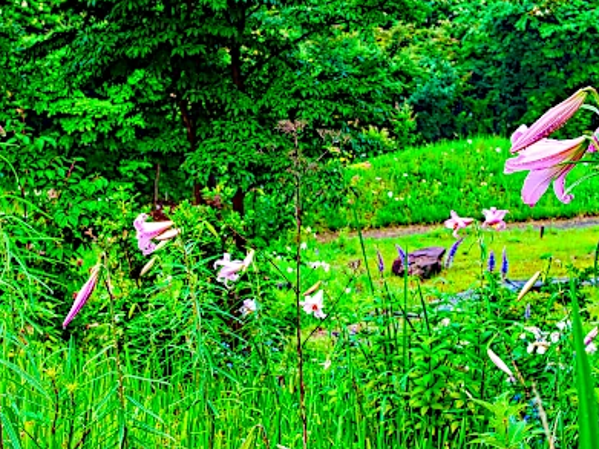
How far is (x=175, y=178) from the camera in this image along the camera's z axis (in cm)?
472

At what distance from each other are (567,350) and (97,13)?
3208mm

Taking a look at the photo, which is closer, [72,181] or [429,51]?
[72,181]

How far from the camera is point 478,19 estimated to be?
14.8 m

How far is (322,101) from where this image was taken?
429cm

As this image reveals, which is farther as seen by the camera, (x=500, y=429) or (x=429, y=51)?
(x=429, y=51)

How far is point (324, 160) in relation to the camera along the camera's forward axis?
14.8ft

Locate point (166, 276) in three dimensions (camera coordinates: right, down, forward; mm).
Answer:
(-500, 195, 2974)

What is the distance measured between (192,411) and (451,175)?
9040 millimetres

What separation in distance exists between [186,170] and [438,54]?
9990mm

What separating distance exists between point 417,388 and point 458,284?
14.2 ft

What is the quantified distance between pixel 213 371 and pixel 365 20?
2.45 m

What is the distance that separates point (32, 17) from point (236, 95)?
5.14ft

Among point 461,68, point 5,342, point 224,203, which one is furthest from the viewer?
point 461,68

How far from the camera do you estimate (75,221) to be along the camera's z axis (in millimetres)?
3999

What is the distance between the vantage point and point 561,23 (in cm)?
1270

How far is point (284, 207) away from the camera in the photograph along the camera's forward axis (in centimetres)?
434

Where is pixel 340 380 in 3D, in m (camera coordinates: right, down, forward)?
(0.14, 0.55, 2.86)

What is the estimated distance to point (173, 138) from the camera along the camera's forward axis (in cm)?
432

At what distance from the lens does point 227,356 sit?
9.96ft

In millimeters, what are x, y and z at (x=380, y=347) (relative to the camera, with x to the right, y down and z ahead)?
(295, 447, 2965)

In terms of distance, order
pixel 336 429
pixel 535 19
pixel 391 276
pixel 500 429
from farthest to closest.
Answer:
pixel 535 19, pixel 391 276, pixel 336 429, pixel 500 429

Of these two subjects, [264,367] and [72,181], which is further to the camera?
[72,181]
